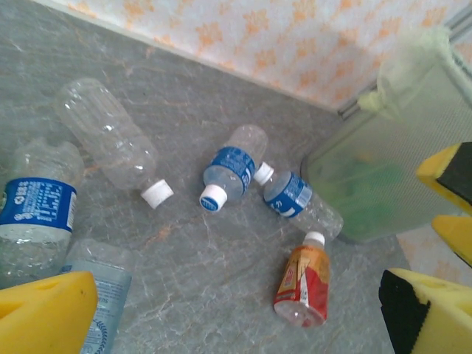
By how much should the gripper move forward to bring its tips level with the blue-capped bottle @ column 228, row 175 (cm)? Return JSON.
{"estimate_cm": 27.0}

